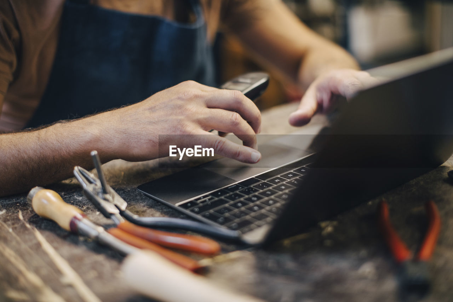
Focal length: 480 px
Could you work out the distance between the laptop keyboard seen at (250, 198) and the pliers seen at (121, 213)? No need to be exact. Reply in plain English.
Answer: The Euclidean distance from the laptop keyboard seen at (250, 198) to the pliers seen at (121, 213) measures 16 centimetres.
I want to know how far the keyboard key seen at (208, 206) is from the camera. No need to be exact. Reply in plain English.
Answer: The keyboard key seen at (208, 206) sits 55 centimetres from the camera.
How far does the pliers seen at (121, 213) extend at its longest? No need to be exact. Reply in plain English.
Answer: Lengthwise, the pliers seen at (121, 213) comes in at around 21 centimetres.
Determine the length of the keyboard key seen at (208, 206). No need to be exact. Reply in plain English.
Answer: The longest side of the keyboard key seen at (208, 206) is approximately 4 centimetres.
